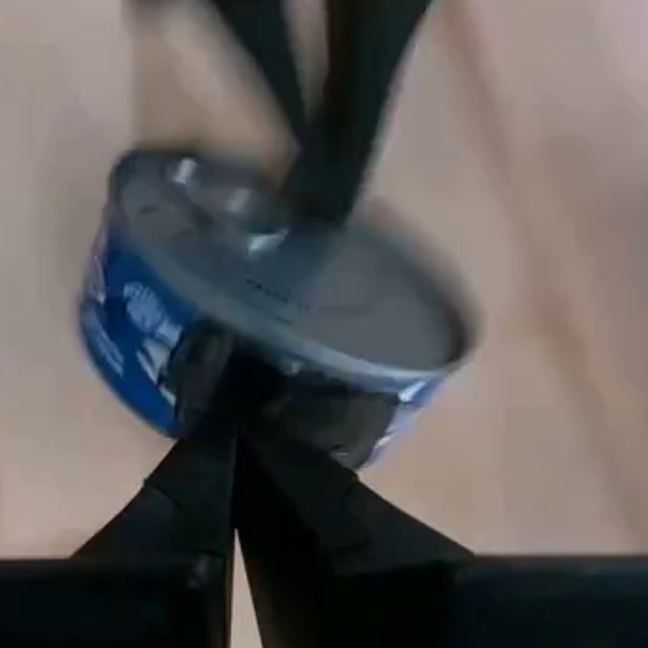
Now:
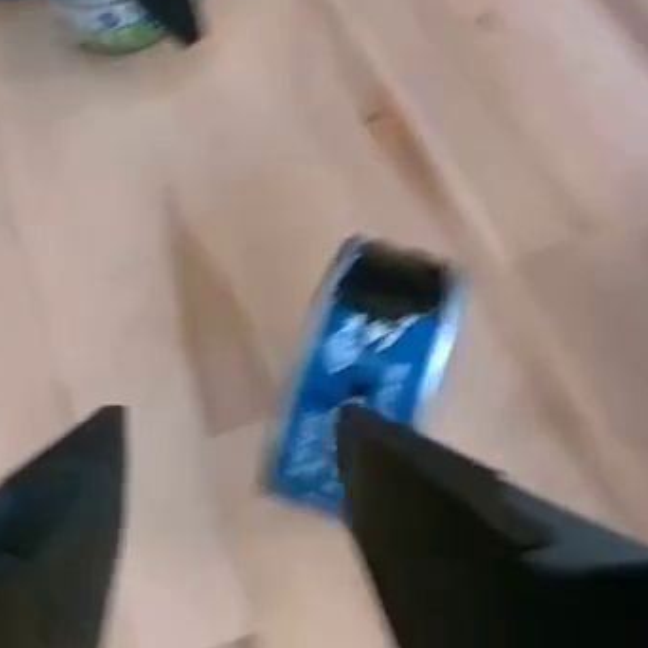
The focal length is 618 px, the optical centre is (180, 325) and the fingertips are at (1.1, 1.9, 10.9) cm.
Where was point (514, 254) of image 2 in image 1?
[540, 139]
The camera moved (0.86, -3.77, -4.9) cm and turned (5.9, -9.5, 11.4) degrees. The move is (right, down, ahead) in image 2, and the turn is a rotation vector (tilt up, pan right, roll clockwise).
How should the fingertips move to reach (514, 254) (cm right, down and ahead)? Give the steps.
In image 1: (540, 139)
Lens distortion: small
Corrected for the turn = (540, 139) rotated by (-5.9, 9.5, -11.4) degrees = (634, 107)
Shift in y = 107 - 254 = -147 px
Pixels from centre = 107 - 325 = -218 px
Depth = (focal length × move down - pixels from centre × move ahead) / shift = (618 × (-3.77) - (-218) × (-4.9)) / (-147) = (-2329.86 - 1068.2) / (-147) = -3398.06 / (-147) = 23.1 cm
Right of the camera = (x - centre x) × depth / focal length = (514 - 180) × 23.1 / 618 = 12.5 cm
Down from the camera = (y - centre y) × depth / focal length = (254 - 325) × 23.1 / 618 = -2.7 cm
Offset = (right, down, depth) - fingertips = (12.5, -2.7, 23.1) - (1.1, 1.9, 10.9) = (11.4, -4.6, 12.2) cm
Would the fingertips close on that exact spot? no
